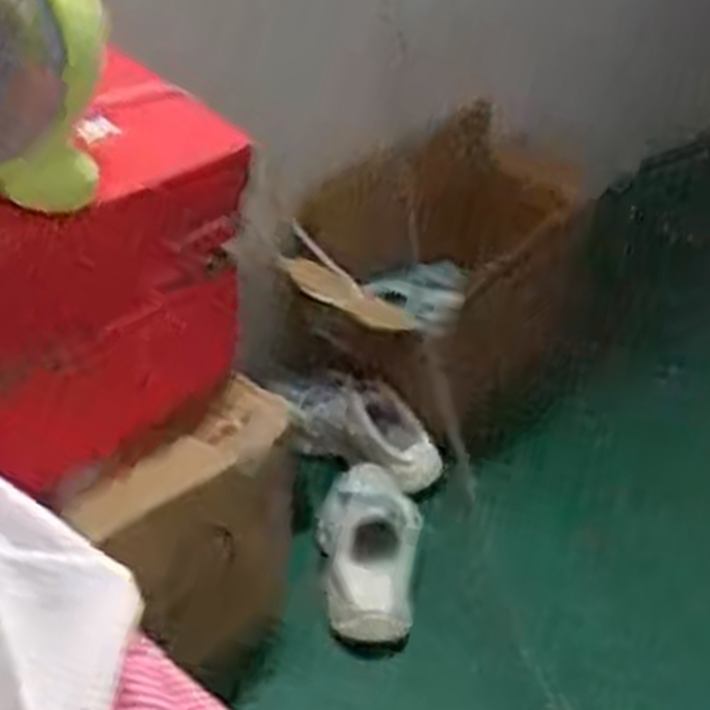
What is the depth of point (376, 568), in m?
1.393
